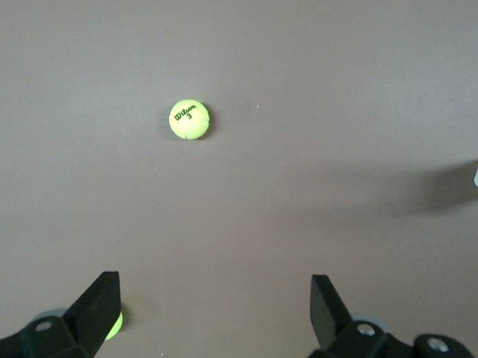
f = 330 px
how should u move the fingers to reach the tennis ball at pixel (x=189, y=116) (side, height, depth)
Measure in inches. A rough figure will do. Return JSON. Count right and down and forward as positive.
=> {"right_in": -3, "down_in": -5, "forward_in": 15}
